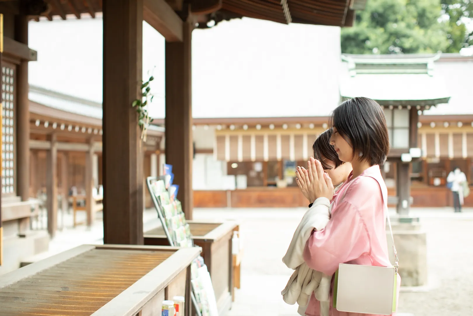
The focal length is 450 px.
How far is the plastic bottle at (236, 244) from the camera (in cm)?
494.9
